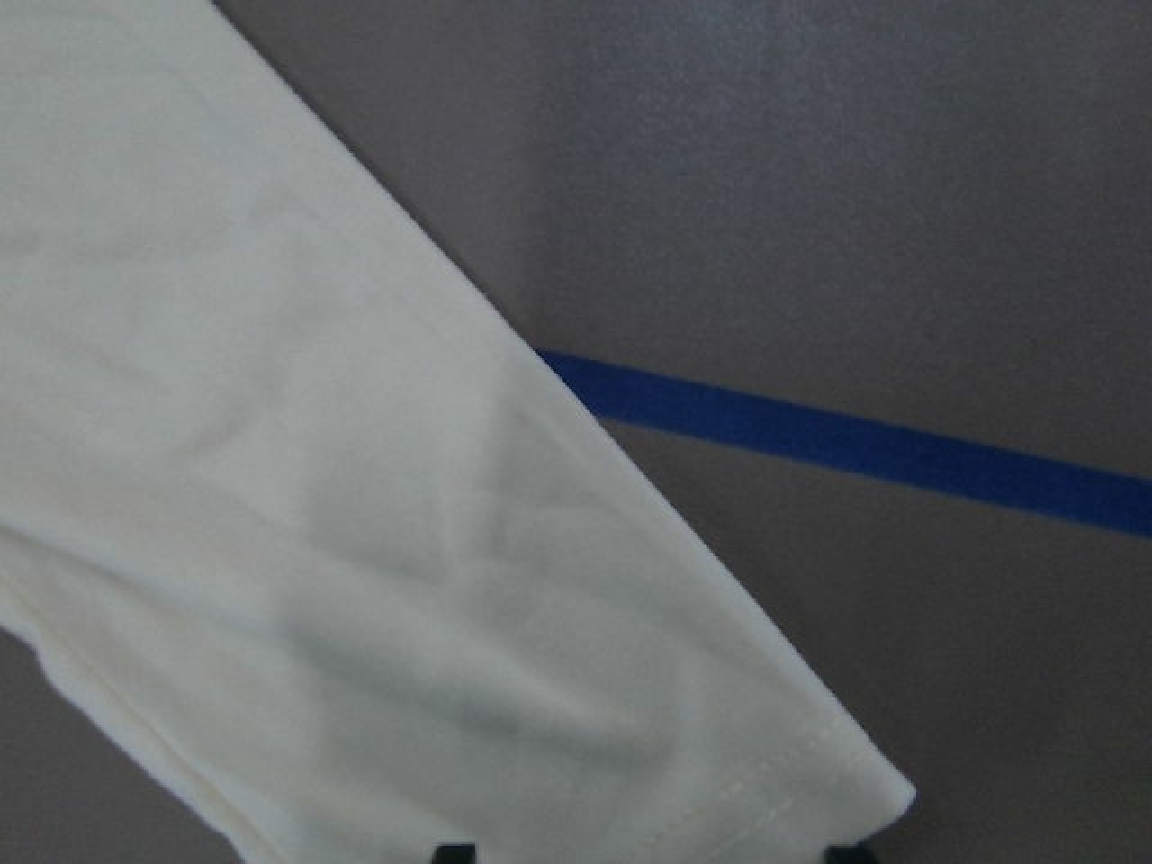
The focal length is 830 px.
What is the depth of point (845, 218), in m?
0.153
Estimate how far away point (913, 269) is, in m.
0.152
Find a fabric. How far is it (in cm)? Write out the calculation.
Location: (330, 553)
Endpoints: (101, 726), (521, 342)
Span in the image = √((521 − 101)² + (726 − 342)²) = 569 px
Actual span ≈ 10.9 cm
Depth = focal length × actual span / span in the image = 830 × 10.9 / 569 = 15.9 cm
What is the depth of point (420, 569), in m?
0.156
